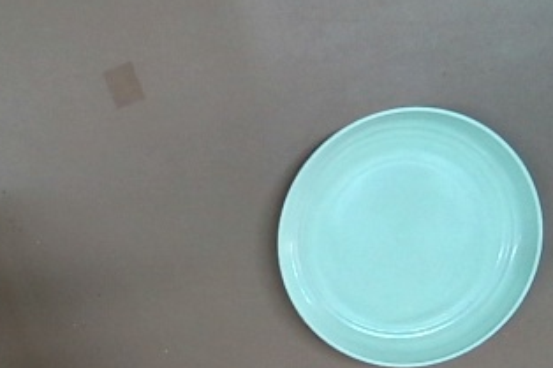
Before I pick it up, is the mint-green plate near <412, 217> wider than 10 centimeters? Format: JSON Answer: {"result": true}
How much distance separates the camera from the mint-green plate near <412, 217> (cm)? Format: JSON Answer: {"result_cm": 52.6}
